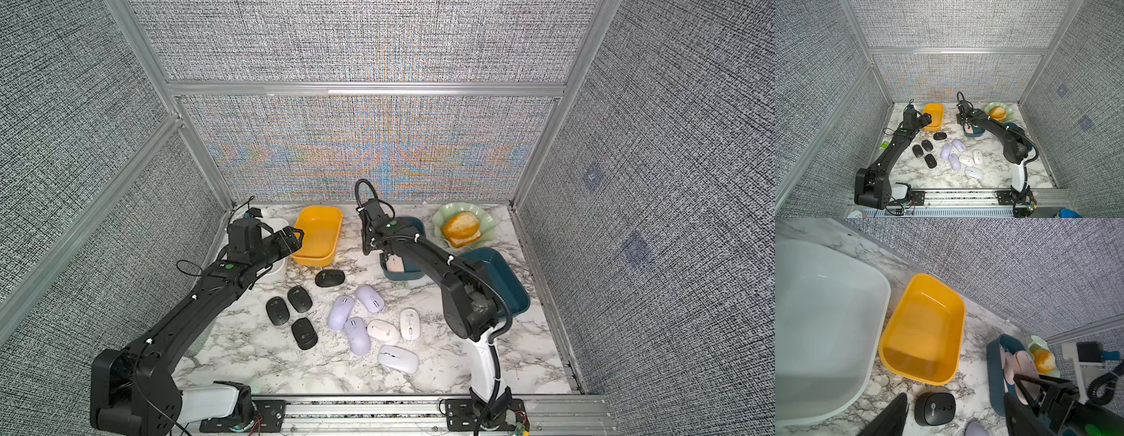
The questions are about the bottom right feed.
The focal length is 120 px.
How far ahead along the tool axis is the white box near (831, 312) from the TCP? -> The white box near (831, 312) is 15.8 cm ahead.
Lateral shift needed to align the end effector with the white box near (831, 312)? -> Close to 23.2 cm to the left.
